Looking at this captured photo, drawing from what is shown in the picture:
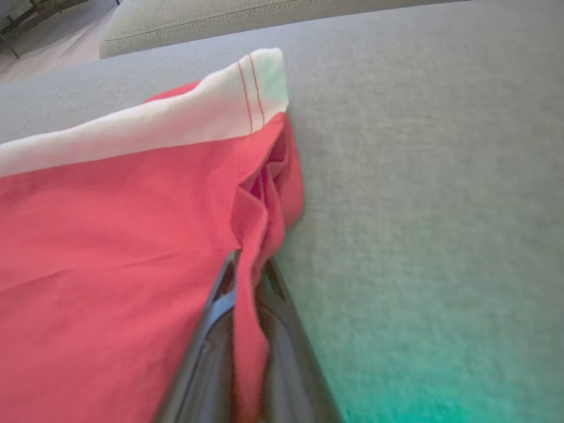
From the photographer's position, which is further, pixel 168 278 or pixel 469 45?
pixel 469 45

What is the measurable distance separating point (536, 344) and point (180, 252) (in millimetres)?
109

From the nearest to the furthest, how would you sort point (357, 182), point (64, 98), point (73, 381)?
point (73, 381) → point (357, 182) → point (64, 98)

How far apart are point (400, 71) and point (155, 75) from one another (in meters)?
0.166

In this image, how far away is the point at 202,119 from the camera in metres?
0.130

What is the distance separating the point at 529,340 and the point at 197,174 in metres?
0.123

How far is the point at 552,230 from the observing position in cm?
9.8

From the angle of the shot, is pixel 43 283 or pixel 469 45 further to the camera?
pixel 469 45

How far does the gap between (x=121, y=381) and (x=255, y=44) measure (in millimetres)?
223

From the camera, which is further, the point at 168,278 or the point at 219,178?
the point at 219,178

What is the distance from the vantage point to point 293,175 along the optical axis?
0.390 ft

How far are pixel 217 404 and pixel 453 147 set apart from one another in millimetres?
124

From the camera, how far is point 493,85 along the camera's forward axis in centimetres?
14.6

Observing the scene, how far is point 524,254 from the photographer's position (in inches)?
3.73

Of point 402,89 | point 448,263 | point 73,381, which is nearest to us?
point 73,381

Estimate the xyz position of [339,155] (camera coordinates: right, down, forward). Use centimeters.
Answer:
(2.4, -2.4, 13.0)

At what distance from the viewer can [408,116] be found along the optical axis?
0.139 m

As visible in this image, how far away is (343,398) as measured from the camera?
7.6 cm

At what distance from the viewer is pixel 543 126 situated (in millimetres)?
125

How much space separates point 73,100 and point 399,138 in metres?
0.241

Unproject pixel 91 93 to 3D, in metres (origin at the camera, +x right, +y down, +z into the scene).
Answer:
(-0.151, -0.095, 0.219)

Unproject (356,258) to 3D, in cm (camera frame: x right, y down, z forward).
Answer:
(2.5, 1.6, 10.0)

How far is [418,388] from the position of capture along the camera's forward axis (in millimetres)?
77
